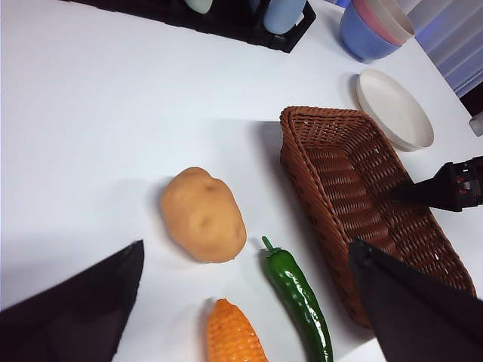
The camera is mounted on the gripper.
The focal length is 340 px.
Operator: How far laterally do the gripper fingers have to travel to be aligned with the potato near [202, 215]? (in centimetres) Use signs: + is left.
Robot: +3.8
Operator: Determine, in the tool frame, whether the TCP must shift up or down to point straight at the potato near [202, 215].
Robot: down
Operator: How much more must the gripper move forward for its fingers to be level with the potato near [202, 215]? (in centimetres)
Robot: 14.6
